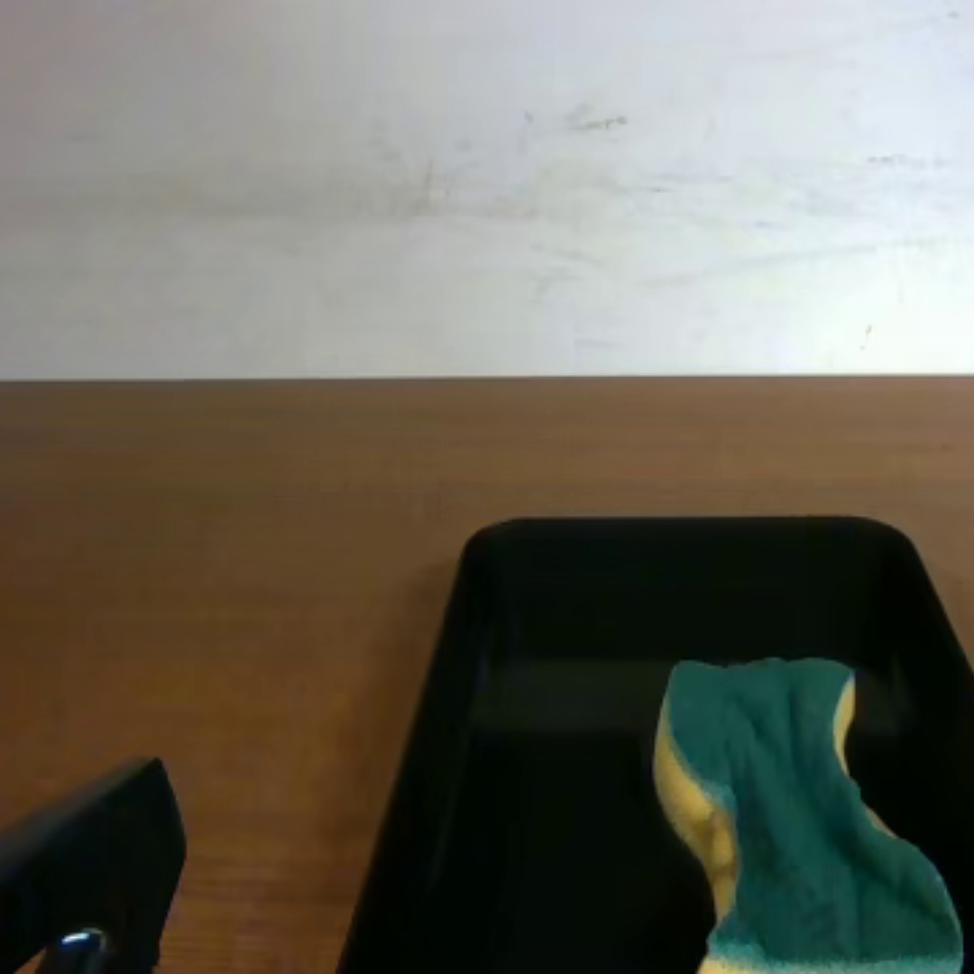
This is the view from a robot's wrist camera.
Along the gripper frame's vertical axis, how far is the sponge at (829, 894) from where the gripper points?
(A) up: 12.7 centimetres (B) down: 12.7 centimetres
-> B
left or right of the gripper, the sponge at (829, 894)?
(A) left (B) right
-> B
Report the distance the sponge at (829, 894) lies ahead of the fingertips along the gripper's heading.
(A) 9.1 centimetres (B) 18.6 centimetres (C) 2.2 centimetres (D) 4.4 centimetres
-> A
